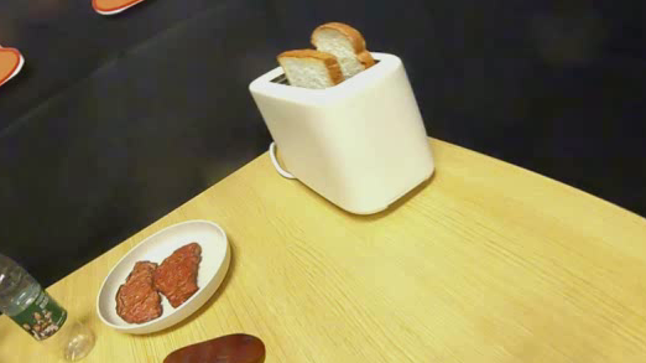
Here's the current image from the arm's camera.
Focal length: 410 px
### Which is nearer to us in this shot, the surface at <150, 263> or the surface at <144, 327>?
the surface at <144, 327>

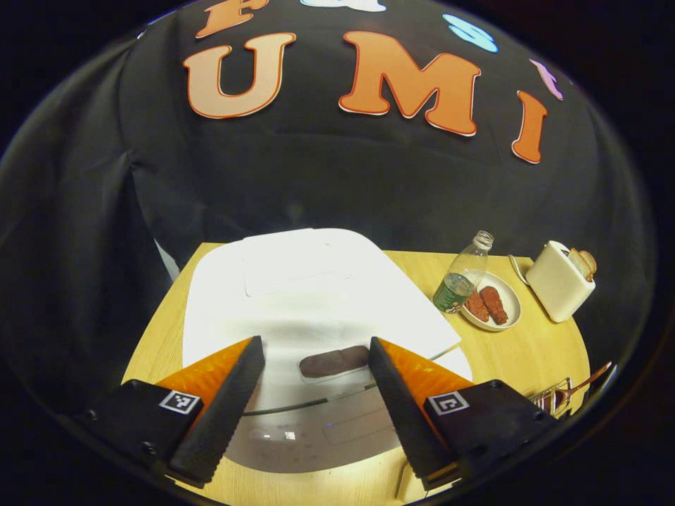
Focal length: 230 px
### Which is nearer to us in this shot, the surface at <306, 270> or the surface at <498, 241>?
the surface at <306, 270>

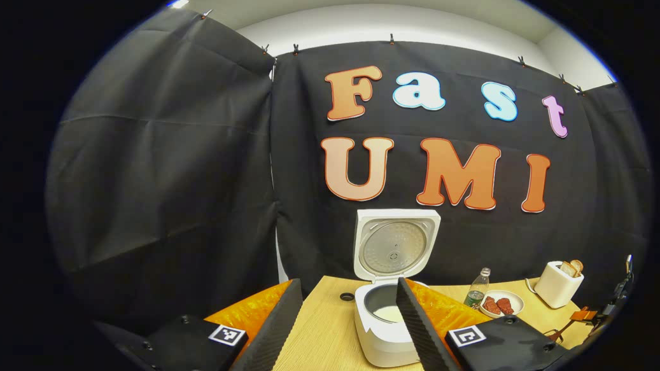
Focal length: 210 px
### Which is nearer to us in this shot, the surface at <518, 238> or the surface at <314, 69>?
the surface at <518, 238>

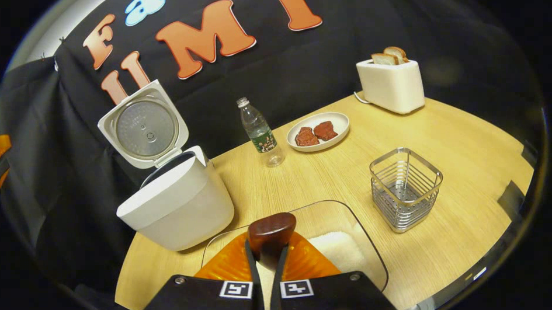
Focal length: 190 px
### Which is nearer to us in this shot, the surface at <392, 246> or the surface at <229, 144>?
the surface at <392, 246>

